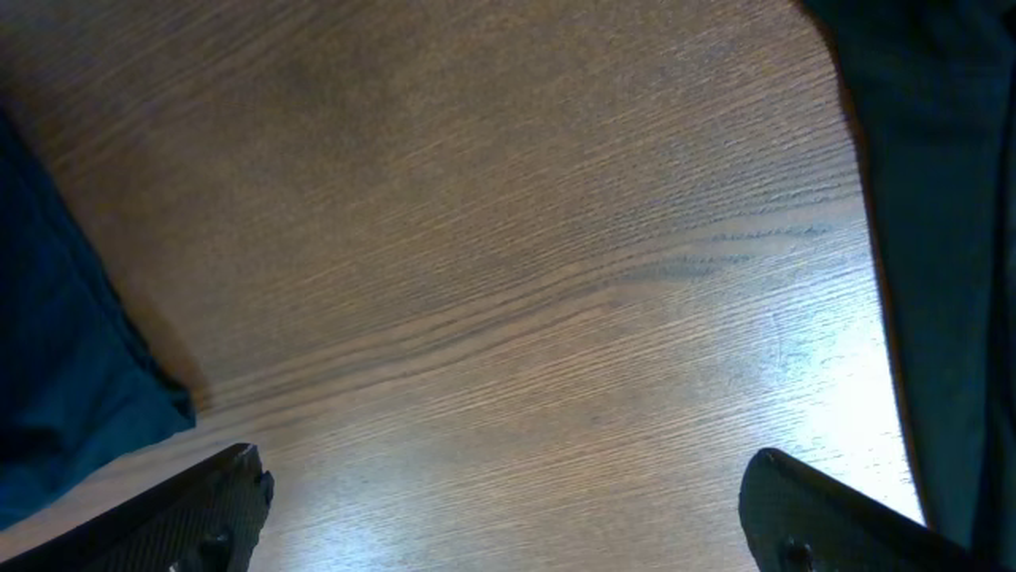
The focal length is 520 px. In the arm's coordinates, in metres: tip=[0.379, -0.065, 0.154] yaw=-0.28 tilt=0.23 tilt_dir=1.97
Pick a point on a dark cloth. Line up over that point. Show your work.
Dark cloth: pixel (926, 50)
Where the gripper would land: (554, 274)
Error right in the picture ≈ 0.141 m
Error up in the picture ≈ 0.097 m
Picture right, in the arm's axes = (cos(yaw), sin(yaw)) = (cos(-0.28), sin(-0.28)) = (0.961, -0.276)
Picture up, in the arm's axes = (-sin(yaw), cos(yaw)) = (0.276, 0.961)
Move = error right * picture right + error up * picture up = 0.141 * (0.961, -0.276) + 0.097 * (0.276, 0.961) = (0.162, 0.054) m
New position = tip + move = (0.379, -0.065) + (0.162, 0.054) = (0.541, -0.011) m
Length of the move = sqrt(0.162^2 + 0.054^2) = 0.171 m
Lined up to begin with (within 0.02 m)? 0.171 >= 0.02, so no
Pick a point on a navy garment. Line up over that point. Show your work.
Navy garment: pixel (92, 404)
Where the gripper would land: (554, 274)
Error right in the picture ≈ -0.277 m
Error up in the picture ≈ -0.091 m
Picture right, in the arm's axes = (cos(yaw), sin(yaw)) = (cos(-0.28), sin(-0.28)) = (0.961, -0.276)
Picture up, in the arm's axes = (-sin(yaw), cos(yaw)) = (0.276, 0.961)
Move = error right * picture right + error up * picture up = -0.277 * (0.961, -0.276) + (-0.091) * (0.276, 0.961) = (-0.291, -0.011) m
New position = tip + move = (0.379, -0.065) + (-0.291, -0.011) = (0.088, -0.076) m
Length of the move = sqrt((-0.291)^2 + (-0.011)^2) = 0.291 m
Lined up to begin with (within 0.02 m)? 0.291 >= 0.02, so no
